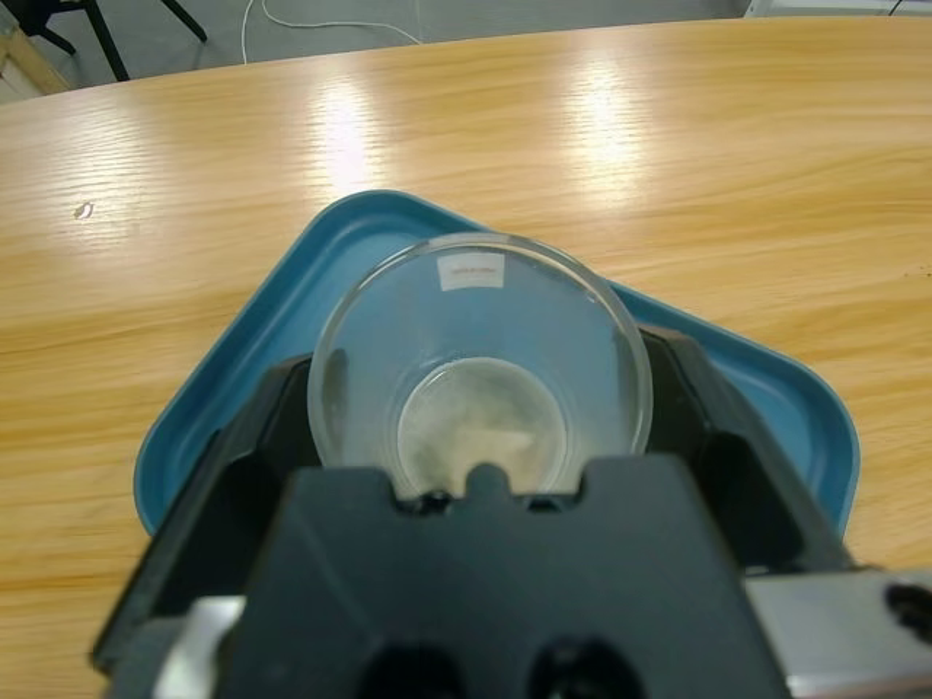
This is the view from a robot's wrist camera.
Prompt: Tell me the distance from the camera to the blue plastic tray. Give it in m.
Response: ~0.187m

